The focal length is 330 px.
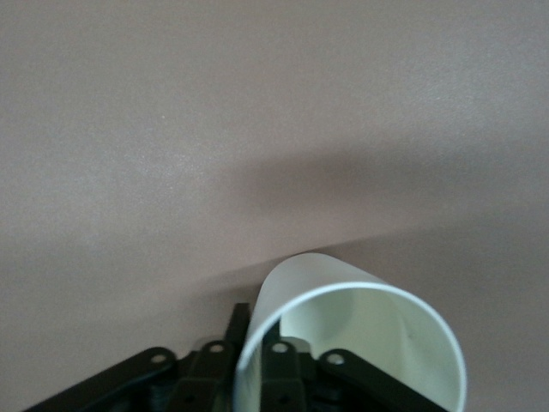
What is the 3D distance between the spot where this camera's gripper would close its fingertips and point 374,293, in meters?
0.07

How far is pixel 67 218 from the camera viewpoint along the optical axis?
0.19m

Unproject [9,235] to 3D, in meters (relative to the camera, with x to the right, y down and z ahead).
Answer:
(-0.152, 0.015, 0.187)

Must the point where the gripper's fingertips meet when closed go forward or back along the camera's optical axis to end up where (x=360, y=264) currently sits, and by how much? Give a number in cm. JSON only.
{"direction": "forward", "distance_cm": 2.5}

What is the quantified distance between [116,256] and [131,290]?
2.2cm

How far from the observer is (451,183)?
18.5 centimetres

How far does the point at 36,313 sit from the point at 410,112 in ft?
0.79

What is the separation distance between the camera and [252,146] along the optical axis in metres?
0.18

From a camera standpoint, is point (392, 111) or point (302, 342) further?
point (392, 111)

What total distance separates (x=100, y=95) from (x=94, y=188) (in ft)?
0.17

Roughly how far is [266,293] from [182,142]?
9.4 centimetres

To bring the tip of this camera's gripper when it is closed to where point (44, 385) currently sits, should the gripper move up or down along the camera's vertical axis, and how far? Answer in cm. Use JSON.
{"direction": "down", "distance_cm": 4.2}

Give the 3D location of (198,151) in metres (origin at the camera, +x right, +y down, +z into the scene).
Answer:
(-0.043, -0.032, 0.183)

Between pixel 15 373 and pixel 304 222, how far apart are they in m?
0.19

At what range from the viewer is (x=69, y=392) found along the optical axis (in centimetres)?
9.4

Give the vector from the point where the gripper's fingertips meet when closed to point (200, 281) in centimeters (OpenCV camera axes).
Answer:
(-3.4, -2.1, 2.6)

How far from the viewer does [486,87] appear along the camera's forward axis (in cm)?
18.0

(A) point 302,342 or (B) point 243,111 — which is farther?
(B) point 243,111

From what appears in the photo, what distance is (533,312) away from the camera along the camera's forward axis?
19.3 centimetres

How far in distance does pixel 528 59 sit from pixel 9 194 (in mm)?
295

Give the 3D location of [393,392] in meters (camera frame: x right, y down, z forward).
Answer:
(0.033, 0.052, 0.094)

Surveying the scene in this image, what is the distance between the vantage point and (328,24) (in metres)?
0.18

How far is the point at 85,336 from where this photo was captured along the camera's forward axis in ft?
0.63

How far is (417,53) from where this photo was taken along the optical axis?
178 mm
